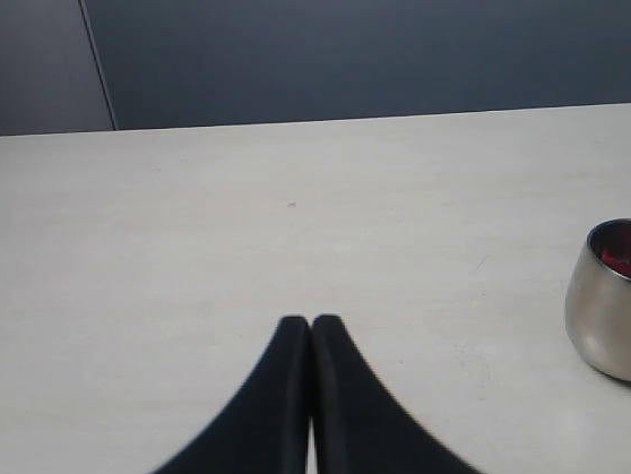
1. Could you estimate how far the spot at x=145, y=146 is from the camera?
679mm
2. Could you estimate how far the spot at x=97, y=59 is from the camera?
930mm
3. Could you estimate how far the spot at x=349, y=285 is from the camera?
441mm
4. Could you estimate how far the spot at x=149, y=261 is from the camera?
478mm
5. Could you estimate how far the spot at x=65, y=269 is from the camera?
475mm
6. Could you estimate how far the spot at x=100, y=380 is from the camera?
372mm
